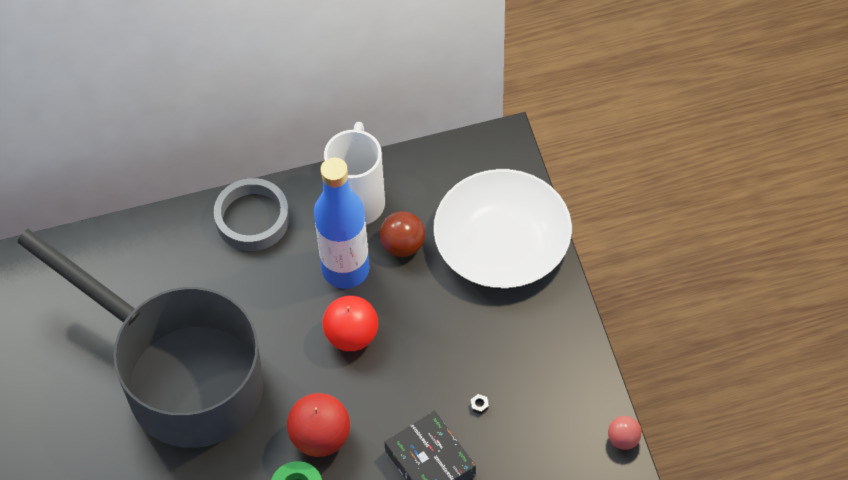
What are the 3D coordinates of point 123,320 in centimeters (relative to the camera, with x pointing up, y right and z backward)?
(-9.6, -35.7, -239.1)

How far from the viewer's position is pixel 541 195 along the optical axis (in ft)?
8.344

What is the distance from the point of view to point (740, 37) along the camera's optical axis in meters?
3.442

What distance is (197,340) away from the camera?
2.471 meters

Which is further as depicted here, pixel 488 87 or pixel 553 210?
pixel 488 87

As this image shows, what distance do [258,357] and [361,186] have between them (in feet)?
0.845

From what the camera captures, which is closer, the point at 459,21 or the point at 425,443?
the point at 425,443

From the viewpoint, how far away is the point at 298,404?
7.748ft

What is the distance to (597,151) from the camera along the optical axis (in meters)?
3.331

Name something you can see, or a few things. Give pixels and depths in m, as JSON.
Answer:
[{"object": "bowl", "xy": [502, 228], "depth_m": 2.542}, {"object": "ball", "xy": [402, 234], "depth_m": 2.484}]

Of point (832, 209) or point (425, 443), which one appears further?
point (832, 209)

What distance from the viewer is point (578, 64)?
11.224 feet

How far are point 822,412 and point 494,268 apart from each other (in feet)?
2.639

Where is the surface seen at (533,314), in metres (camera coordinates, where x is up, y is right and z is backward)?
(-0.092, 0.135, -2.483)

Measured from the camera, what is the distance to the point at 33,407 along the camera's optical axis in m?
2.434

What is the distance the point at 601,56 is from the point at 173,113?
1.011m

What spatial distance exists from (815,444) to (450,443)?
89.1 cm

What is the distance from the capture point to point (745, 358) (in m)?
3.130
